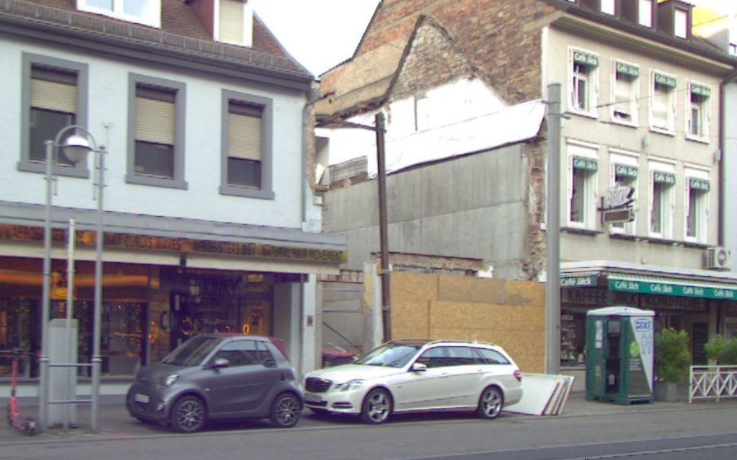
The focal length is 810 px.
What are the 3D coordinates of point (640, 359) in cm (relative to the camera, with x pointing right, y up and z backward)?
(667, -316, -2163)

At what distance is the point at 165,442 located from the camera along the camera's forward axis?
10.4m

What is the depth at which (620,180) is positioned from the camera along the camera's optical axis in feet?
85.1

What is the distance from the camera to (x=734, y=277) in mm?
28280

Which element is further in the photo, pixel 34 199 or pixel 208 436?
pixel 34 199

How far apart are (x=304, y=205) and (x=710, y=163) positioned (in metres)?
17.2

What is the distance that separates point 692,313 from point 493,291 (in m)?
10.3

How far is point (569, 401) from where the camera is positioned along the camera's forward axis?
19190mm

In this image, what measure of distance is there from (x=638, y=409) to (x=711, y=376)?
27.2 feet

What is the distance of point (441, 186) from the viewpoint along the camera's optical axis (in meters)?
27.5

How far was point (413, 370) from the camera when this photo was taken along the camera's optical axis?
15367 millimetres

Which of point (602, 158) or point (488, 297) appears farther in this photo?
point (602, 158)

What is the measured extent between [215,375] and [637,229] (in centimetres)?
1847

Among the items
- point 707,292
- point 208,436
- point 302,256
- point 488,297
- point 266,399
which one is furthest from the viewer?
point 707,292

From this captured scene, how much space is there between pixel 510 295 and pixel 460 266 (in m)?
1.65

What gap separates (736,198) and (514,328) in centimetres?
1251

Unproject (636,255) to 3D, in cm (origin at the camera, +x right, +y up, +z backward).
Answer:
(831, -88, -2770)

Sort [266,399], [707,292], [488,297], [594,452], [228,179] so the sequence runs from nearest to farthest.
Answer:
1. [594,452]
2. [266,399]
3. [228,179]
4. [488,297]
5. [707,292]

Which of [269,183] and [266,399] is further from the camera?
[269,183]

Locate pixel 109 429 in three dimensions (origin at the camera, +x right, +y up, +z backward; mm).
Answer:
(-3851, -2853, -11519)

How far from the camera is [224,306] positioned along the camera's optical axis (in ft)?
67.5

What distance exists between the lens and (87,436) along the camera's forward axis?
10766mm

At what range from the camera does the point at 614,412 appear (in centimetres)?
1707
